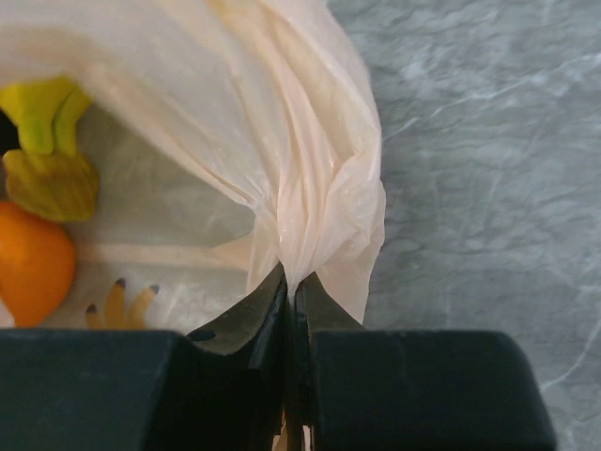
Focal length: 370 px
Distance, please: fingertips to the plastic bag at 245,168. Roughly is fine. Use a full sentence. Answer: The plastic bag at 245,168 sits 5 cm from the gripper's fingertips.
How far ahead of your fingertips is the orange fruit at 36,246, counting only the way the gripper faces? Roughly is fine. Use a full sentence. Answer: In the pointing direction, the distance still to close between the jaws and the orange fruit at 36,246 is 5 cm.
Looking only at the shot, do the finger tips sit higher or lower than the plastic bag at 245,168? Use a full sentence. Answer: The finger tips are lower in the shot.
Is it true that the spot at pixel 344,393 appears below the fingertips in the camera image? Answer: Yes.
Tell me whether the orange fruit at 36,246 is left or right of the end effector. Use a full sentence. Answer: The orange fruit at 36,246 is positioned to the gripper's left.
